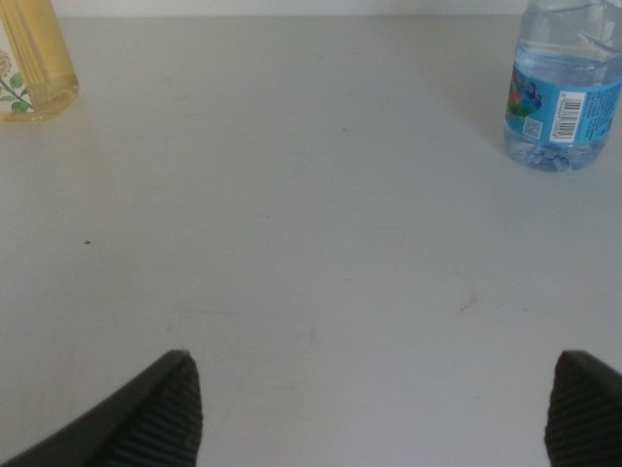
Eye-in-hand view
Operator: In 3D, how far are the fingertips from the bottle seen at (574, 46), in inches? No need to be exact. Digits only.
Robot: 11
